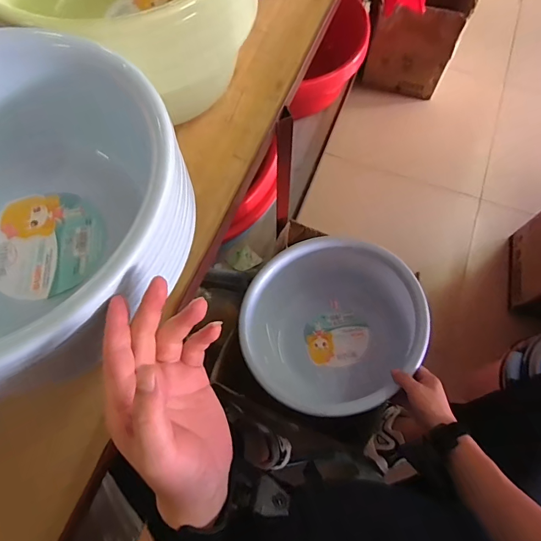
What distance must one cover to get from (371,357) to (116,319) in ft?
2.120

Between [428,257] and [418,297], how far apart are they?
614 mm

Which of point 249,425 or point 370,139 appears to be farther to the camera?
point 370,139

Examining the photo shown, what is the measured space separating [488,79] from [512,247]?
95.0 cm

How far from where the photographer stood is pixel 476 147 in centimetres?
164.1

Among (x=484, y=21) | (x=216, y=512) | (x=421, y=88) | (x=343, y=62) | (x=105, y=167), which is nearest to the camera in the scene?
(x=216, y=512)

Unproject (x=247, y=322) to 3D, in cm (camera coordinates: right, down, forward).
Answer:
(-4.7, 10.4, 77.7)

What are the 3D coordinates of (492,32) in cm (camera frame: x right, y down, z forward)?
(99.2, -106.6, 174.0)

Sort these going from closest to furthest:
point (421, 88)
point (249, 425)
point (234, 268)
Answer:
point (249, 425)
point (234, 268)
point (421, 88)

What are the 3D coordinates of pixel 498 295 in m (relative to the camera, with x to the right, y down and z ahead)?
(0.750, 0.082, 1.276)

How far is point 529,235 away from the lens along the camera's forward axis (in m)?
1.236

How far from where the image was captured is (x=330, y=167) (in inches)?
51.57

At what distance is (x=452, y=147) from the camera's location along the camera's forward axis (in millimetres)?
1711

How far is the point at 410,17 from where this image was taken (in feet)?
4.251

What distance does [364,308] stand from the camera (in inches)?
32.88

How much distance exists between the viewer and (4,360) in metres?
0.332

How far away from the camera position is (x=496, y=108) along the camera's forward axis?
5.173 ft

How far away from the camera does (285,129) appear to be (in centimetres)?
65.0

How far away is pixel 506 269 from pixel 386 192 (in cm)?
47.8

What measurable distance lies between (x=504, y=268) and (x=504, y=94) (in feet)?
2.502

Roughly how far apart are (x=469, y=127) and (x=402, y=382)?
1407 mm

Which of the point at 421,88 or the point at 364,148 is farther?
the point at 364,148

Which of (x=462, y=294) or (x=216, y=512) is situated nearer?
(x=216, y=512)
